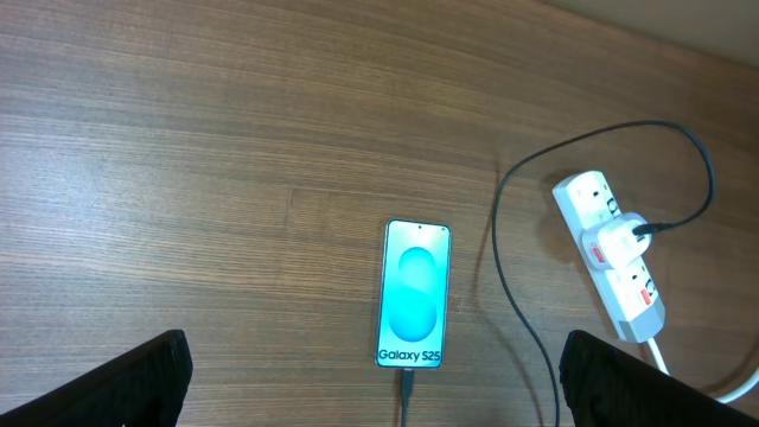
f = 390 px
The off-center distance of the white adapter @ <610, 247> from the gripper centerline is 0.24 m to the right.
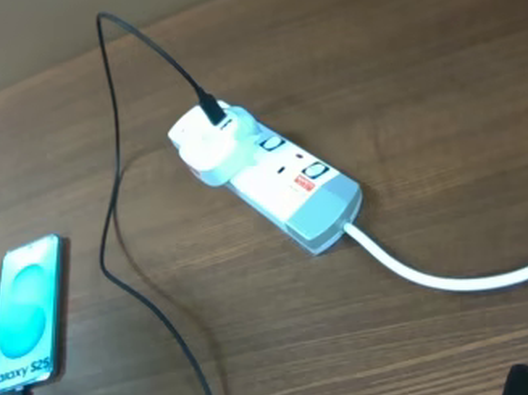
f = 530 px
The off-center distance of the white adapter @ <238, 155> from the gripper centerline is 0.01 m to the left.
